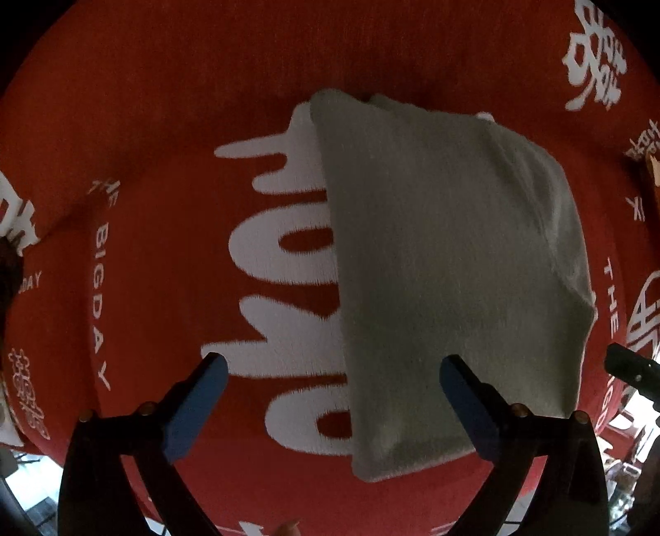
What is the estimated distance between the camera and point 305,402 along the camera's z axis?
0.176m

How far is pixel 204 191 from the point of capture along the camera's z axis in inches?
8.74

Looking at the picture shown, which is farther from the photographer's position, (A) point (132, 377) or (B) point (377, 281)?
(A) point (132, 377)

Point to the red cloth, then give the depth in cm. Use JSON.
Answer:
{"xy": [164, 123], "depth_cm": 16.2}

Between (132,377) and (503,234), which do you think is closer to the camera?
(503,234)

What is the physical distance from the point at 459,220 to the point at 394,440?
151 millimetres

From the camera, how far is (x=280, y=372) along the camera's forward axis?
0.602ft

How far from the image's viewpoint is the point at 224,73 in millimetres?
135

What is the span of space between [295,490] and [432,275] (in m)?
0.214

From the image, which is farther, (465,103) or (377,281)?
(465,103)

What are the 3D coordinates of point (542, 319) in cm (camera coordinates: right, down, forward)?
(16.6, 3.0, 15.0)

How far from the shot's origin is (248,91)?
0.162 meters

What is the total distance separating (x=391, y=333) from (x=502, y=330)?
8.5cm

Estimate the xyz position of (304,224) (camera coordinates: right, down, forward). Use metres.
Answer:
(-0.022, -0.046, 0.206)

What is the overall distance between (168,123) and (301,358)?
23.8 cm

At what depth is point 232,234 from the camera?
20.9cm

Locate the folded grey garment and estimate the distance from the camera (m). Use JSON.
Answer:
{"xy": [446, 268], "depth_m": 0.150}

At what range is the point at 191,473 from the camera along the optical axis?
7.08 inches

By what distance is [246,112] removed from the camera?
0.188m
